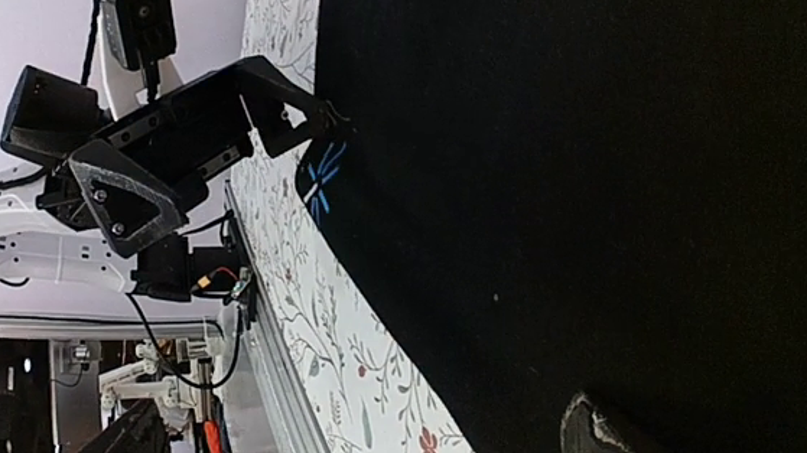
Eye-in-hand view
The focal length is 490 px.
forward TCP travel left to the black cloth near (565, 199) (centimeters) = 3.9
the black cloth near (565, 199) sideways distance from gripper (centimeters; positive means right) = 5.0
